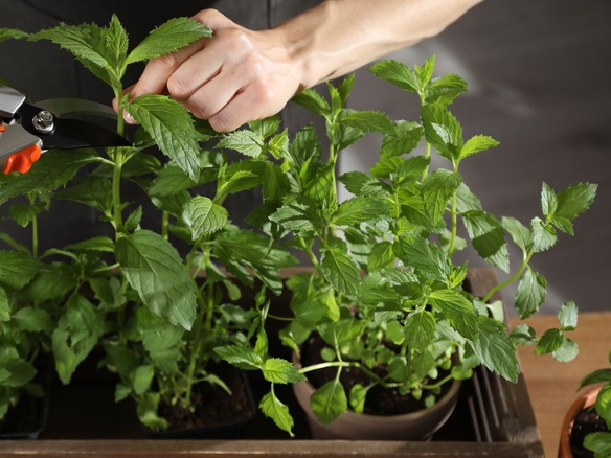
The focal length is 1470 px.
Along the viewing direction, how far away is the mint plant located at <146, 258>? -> 88 cm
